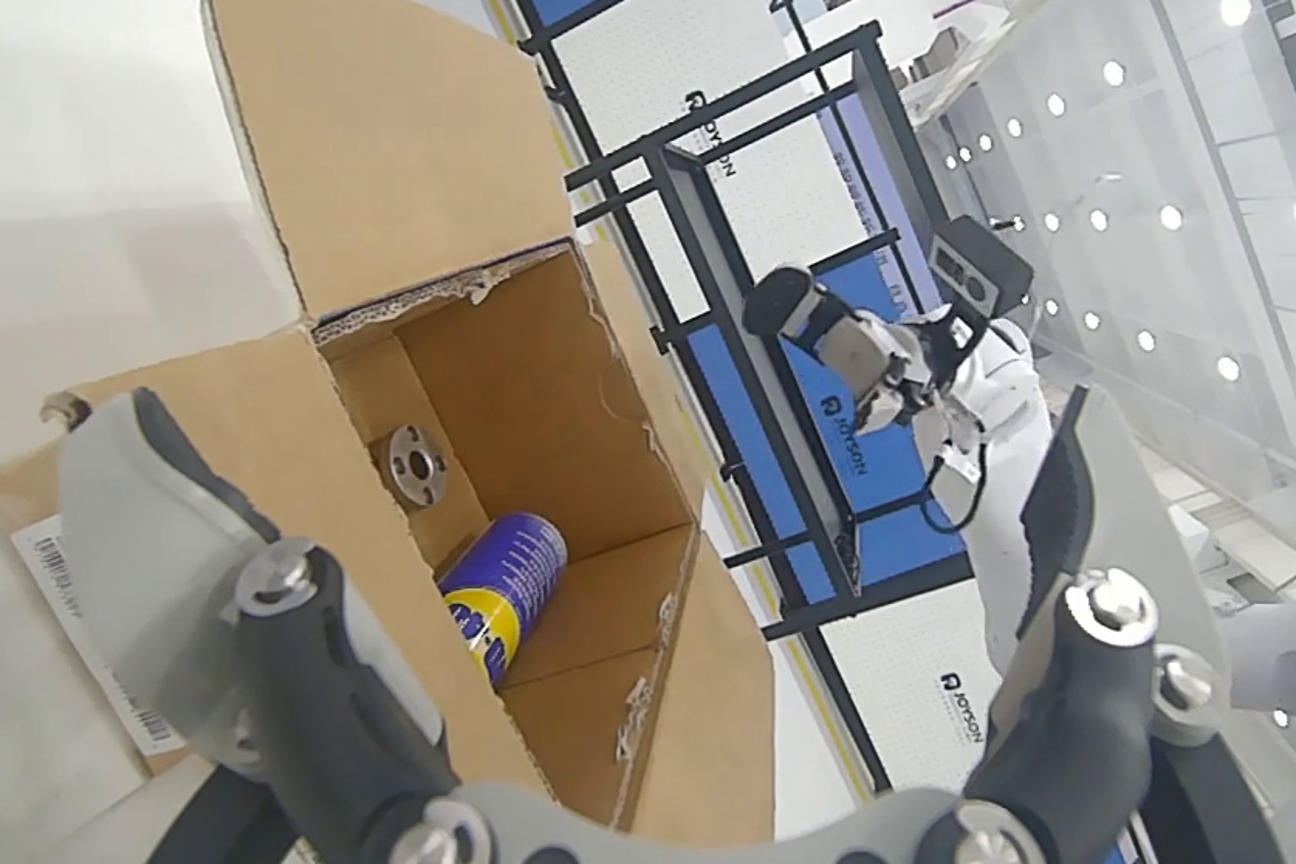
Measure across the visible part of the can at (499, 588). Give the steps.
True size: about 5.8 cm
Edges: (457, 562), (537, 612)
Size in pixels = sqrt((537 - 457)^2 + (612 - 562)^2) = 94 px
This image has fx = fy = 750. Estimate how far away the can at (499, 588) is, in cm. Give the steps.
Depth = focal length * true size / size in pixels = 750 * 5.8 / 94 = 46.3 cm
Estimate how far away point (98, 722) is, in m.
0.266
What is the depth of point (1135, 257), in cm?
595.6
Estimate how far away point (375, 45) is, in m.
0.281
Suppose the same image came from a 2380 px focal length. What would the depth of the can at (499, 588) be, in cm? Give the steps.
Depth = focal length * true size / size in pixels = 2380 * 5.8 / 94 = 146.9 cm
